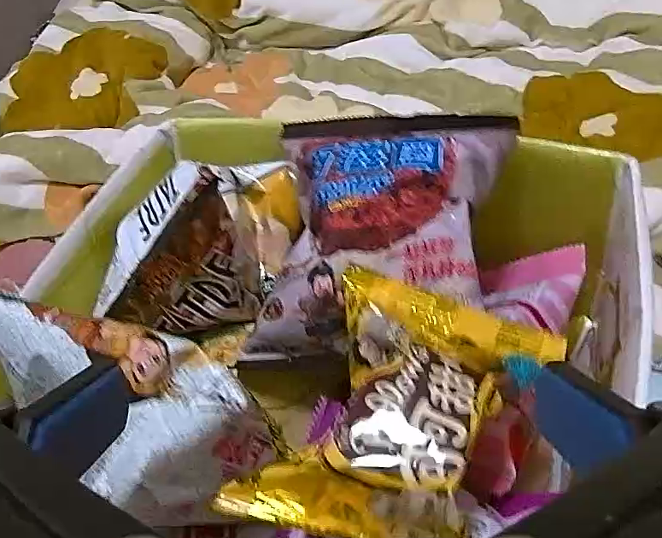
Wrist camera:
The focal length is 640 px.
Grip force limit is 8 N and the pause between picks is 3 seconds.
Along the viewing direction, how far away is the pink wrapper located at <537, 279>? (in m) A rough figure will do. ~0.28m
So how far away from us is the gold foil packet located at <420, 374> in this picture? (in m) A rough figure will do. ~0.18m
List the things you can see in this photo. There are several snack packets, an open bin with a green lining, a patterned fabric and two gripper fingers with blue pads.
does the spot at pixel <248, 147> sit further than 0.76m away from the lens
Write 1 for yes and 0 for no. 0
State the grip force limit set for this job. 8 N
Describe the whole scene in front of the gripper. An open bin with a green lining sits on a floral and striped fabric, filled with assorted shiny snack packets. Two dark gripper fingers with blue pads reach in from the lower corners.
